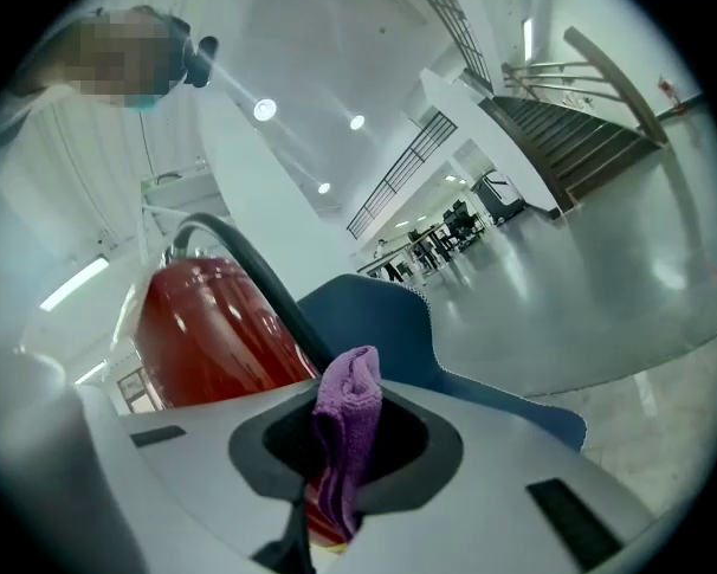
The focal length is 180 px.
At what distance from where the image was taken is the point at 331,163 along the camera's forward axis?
560.7 centimetres

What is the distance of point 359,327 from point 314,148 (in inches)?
245.51

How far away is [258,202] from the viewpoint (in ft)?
1.90

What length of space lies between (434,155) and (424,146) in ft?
1.68

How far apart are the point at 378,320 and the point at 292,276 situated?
30.8 cm

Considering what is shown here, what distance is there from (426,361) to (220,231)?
0.49 metres

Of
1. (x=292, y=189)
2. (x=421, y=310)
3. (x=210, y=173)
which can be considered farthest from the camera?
(x=210, y=173)

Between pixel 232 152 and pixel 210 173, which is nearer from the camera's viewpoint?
pixel 232 152

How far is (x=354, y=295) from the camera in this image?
0.47 metres

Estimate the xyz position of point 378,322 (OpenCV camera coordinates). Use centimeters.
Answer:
(5.0, 9.0, 44.5)

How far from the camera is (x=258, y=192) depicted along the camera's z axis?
23.24 inches

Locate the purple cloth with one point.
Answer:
[347,429]

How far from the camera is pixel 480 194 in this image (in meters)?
3.10

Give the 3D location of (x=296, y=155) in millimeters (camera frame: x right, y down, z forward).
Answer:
(-1842, -3989, 4556)

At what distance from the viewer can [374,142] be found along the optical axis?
545.0 centimetres

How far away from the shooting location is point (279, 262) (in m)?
0.56

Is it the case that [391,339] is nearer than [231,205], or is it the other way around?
[391,339]

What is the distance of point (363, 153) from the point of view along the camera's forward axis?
5.80 m
